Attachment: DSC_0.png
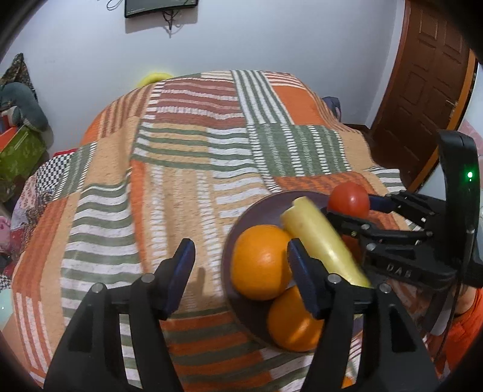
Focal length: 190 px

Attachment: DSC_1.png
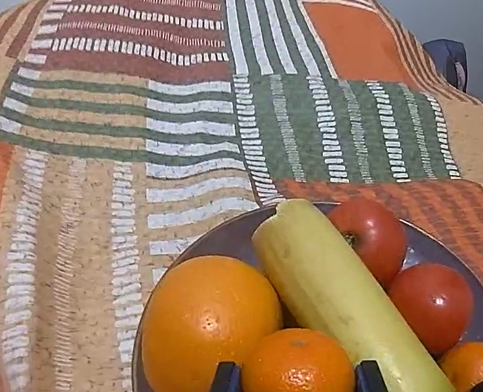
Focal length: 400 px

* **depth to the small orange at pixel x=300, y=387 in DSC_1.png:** 10 centimeters
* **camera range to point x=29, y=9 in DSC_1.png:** 36 centimeters
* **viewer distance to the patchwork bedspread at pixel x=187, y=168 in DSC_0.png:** 26 centimeters
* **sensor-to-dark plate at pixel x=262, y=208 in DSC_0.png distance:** 22 centimeters
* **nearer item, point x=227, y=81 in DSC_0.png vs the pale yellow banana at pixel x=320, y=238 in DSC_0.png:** the pale yellow banana at pixel x=320, y=238 in DSC_0.png
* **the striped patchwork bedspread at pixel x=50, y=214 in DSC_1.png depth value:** 23 centimeters
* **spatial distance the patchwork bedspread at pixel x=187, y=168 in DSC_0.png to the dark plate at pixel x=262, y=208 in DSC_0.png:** 12 centimeters
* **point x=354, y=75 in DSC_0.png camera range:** 121 centimeters
